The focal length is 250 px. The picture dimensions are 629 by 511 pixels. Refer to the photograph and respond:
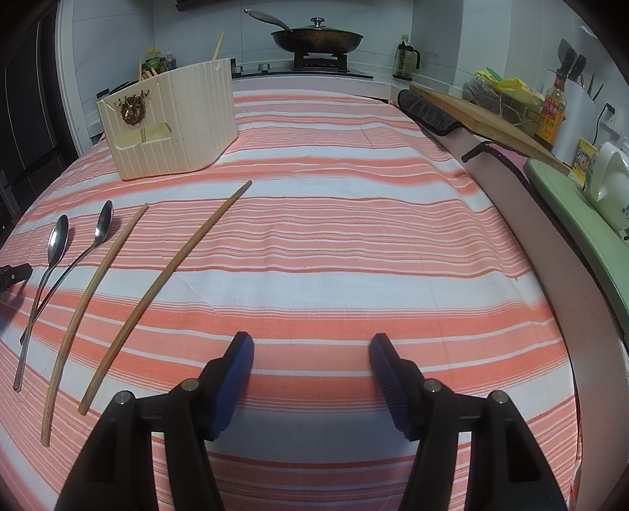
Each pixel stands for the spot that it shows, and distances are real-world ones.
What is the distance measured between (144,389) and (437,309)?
177mm

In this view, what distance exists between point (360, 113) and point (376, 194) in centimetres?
30.3

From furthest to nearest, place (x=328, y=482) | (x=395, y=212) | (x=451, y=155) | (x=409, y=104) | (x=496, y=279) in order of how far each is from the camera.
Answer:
(x=409, y=104) → (x=451, y=155) → (x=395, y=212) → (x=496, y=279) → (x=328, y=482)

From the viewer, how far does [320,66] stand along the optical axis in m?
0.672

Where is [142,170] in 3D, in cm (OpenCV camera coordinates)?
(-21.6, -11.2, 24.1)

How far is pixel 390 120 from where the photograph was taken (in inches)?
15.33

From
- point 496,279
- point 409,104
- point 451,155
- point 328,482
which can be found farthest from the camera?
point 409,104

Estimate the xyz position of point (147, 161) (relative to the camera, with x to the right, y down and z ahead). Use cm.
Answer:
(-20.2, -11.9, 23.2)

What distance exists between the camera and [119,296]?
13.2cm

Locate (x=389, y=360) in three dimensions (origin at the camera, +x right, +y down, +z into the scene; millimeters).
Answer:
(32, 43, 92)

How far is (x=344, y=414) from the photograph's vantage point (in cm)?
9.6

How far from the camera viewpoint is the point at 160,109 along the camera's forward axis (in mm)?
186

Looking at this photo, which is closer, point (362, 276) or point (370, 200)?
point (362, 276)

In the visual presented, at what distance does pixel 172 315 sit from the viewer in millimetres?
127

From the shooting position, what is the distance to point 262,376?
0.353ft

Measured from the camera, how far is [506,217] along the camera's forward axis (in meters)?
0.183

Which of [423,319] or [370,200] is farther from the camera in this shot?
[370,200]

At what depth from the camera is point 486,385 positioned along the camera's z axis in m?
0.098

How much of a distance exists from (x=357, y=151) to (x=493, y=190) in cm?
16.3

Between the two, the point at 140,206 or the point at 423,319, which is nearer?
the point at 423,319

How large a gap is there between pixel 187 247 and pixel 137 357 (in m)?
0.087

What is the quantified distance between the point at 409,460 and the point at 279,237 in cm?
16.0

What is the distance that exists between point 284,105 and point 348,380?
1.682 feet
